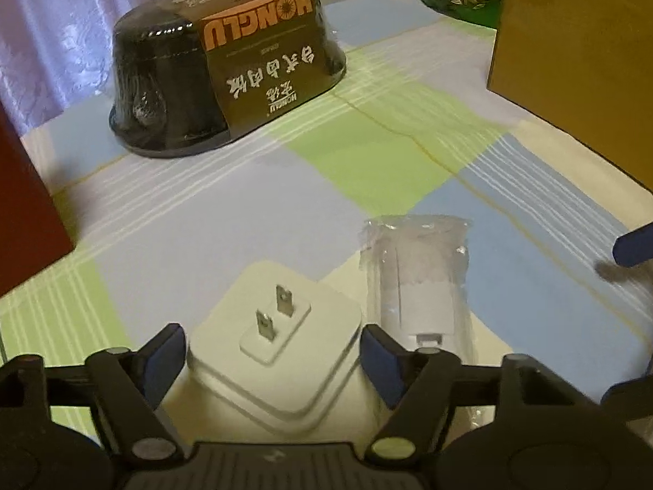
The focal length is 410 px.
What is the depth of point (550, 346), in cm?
16.2
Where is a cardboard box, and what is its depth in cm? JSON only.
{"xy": [586, 31], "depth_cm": 20.0}
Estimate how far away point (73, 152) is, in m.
0.288
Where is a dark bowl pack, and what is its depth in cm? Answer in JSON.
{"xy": [215, 58], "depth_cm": 24.1}
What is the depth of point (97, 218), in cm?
24.0
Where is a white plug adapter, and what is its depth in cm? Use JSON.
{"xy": [276, 348], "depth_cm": 14.2}
